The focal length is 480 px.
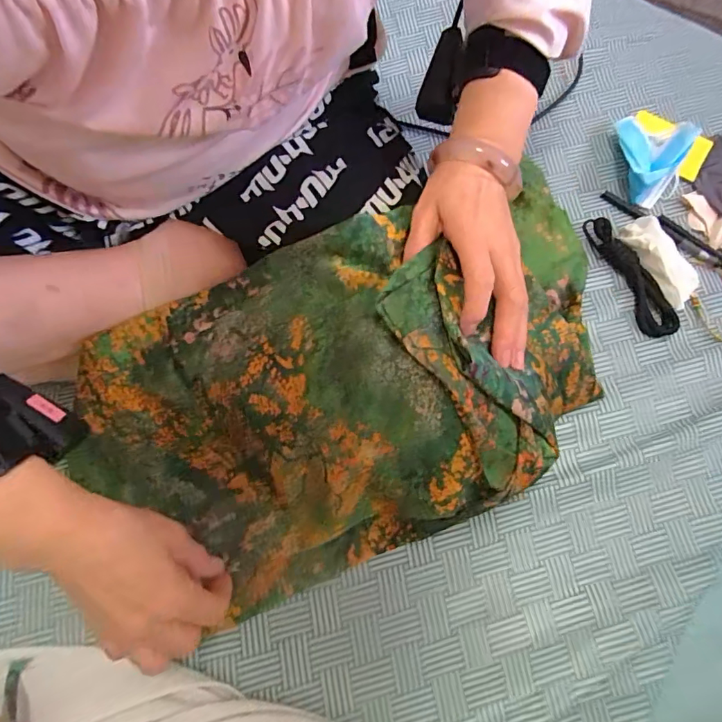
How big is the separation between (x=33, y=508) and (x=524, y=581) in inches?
14.64

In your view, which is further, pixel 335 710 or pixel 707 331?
pixel 707 331

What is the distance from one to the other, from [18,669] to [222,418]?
0.819 ft

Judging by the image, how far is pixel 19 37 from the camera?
0.766ft

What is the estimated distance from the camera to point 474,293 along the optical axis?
12.33 inches

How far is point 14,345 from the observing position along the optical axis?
39.3 centimetres

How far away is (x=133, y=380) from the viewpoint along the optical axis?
420 millimetres

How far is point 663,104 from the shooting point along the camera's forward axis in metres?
0.517

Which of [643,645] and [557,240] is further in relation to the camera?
[557,240]

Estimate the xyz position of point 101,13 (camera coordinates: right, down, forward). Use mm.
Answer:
(-132, -179, 248)

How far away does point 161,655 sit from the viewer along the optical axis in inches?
14.44

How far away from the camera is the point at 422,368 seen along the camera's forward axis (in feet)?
1.061

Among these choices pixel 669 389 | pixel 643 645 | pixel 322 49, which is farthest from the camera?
pixel 669 389

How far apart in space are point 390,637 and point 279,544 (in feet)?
0.395

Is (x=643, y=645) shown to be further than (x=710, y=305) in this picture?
No

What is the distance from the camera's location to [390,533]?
42.7 centimetres

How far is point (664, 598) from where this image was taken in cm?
40.8

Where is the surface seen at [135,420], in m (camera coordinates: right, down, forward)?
(-0.188, 0.049, 0.423)

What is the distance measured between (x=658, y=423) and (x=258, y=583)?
0.393m

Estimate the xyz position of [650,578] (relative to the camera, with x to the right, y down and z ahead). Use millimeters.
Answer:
(256, 191, 413)

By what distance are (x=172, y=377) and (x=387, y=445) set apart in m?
0.193

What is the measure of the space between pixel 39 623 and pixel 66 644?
0.029 m

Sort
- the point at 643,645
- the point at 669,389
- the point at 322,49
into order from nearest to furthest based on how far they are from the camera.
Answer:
the point at 322,49, the point at 643,645, the point at 669,389
